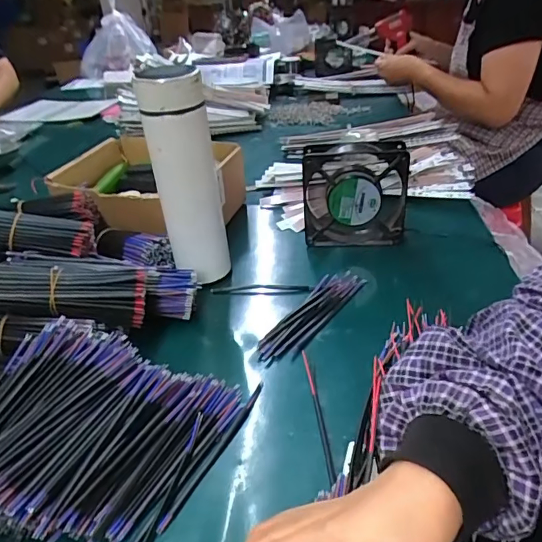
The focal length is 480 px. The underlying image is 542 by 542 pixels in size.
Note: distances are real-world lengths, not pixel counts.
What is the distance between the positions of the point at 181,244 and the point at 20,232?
160 millimetres

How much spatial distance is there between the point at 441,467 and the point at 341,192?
1.180 ft

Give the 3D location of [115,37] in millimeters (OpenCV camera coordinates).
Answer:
(-560, -841, 1723)

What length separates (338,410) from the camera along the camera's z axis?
0.38 meters

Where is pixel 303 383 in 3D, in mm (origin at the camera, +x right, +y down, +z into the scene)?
(28, 96, 408)

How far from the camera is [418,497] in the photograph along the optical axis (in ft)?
0.72

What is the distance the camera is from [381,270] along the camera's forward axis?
59.4cm

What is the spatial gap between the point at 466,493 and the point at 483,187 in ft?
3.18

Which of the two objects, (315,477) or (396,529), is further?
(315,477)

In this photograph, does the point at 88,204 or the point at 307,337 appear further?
the point at 88,204

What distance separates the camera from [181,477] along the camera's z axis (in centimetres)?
33.7

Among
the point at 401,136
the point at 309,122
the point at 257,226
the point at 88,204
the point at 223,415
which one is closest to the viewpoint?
the point at 223,415

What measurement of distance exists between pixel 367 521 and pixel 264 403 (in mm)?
180

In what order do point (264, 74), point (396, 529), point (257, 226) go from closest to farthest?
1. point (396, 529)
2. point (257, 226)
3. point (264, 74)

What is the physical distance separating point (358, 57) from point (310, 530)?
61.30 inches

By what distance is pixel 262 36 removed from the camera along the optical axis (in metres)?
1.46

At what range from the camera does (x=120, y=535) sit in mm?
303

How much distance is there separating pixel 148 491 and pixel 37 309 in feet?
0.63

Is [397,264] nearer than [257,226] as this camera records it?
Yes

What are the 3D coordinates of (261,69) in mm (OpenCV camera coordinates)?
(-26, -548, 1301)

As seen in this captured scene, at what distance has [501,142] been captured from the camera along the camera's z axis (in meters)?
1.07

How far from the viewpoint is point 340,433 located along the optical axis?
1.178 ft

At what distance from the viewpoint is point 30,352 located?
38.3 cm
